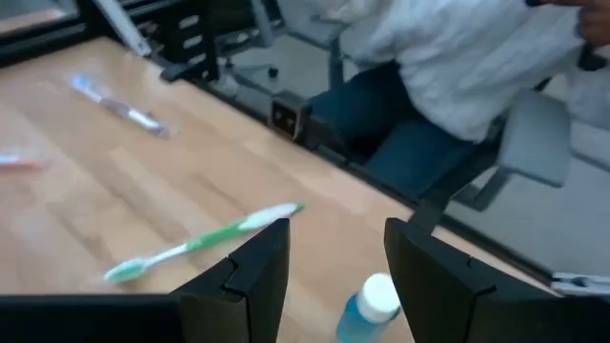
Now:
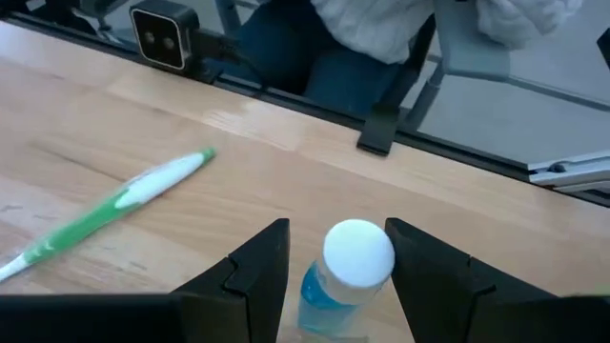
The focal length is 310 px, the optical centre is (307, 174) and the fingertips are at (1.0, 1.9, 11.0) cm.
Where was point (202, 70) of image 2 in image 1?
[307, 140]
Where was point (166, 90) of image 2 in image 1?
[280, 151]
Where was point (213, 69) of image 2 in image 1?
[315, 140]
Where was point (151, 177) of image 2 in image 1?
[261, 214]
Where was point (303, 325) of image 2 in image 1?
[339, 337]
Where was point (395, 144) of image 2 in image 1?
[438, 226]
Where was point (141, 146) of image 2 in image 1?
[258, 190]
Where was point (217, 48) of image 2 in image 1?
[321, 131]
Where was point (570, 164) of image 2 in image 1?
[591, 282]
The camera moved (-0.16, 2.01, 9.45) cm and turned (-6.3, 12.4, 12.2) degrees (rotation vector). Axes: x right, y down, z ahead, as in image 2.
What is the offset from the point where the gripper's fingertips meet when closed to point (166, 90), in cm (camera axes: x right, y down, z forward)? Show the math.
In image 1: (280, 151)
Lens distortion: small
With the camera's turn undone = (280, 151) rotated by (6.3, -12.4, -12.2) degrees = (201, 129)
Disparity in y = 129 - 90 = 39 px
Pixels from centre = 129 - 174 = -45 px
Depth = (focal length * move down - pixels from centre * move ahead) / disparity = (310 * 2.01 - (-45) * 9.45) / 39 = (623.1 - (-425.25)) / 39 = 1048.35 / 39 = 26.9 cm
Right of the camera ~ -12.4 cm
Down from the camera ~ -7.3 cm
Offset = (right, down, depth) - fingertips = (-12.4, -7.3, 26.9) - (1.0, 1.9, 11.0) = (-13.4, -9.2, 15.9) cm
If I closed now, would that point be between the fingertips? no
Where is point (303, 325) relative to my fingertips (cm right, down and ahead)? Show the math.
In image 1: (339, 337)
Lens distortion: small
With the camera's turn undone = (339, 337) rotated by (6.3, -12.4, -12.2) degrees = (301, 292)
Disparity in y = 292 - 325 = -33 px
Pixels from centre = 292 - 174 = 118 px
Depth = (focal length * move down - pixels from centre * move ahead) / disparity = (310 * 2.01 - 118 * 9.45) / (-33) = (623.1 - 1115.1) / (-33) = -492 / (-33) = 14.9 cm
Right of the camera = (x - centre x) * depth / focal length = (303 - 307) * 14.9 / 310 = -0.2 cm
Down from the camera = (y - centre y) * depth / focal length = (325 - 174) * 14.9 / 310 = 7.3 cm
Offset = (right, down, depth) - fingertips = (-0.2, 7.3, 14.9) - (1.0, 1.9, 11.0) = (-1.2, 5.4, 3.9) cm
If I closed now, would that point be between the fingertips? no
